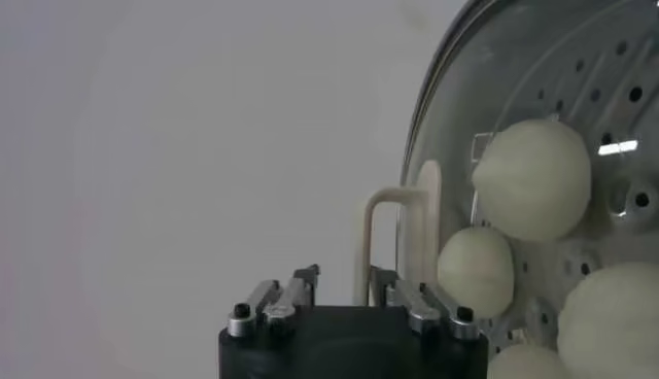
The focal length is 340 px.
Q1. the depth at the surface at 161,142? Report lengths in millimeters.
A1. The surface at 161,142 sits about 537 millimeters away.

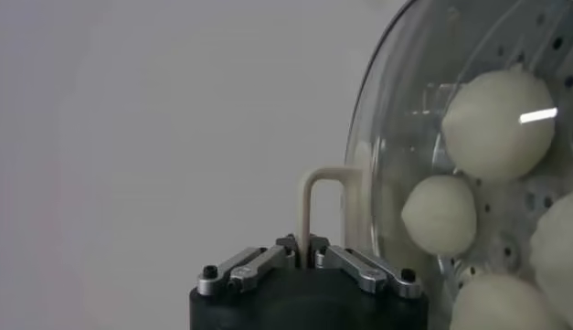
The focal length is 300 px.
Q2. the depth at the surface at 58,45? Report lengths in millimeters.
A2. The surface at 58,45 sits about 530 millimeters away.

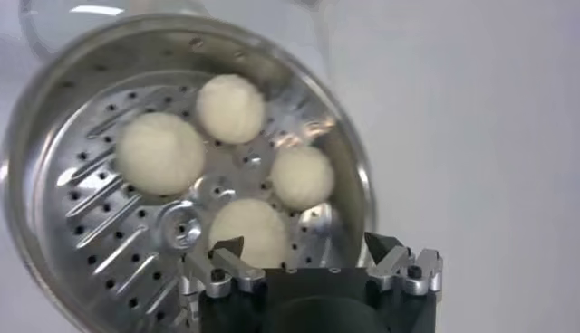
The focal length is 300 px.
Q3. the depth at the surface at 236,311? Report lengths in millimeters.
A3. The surface at 236,311 sits about 137 millimeters away.

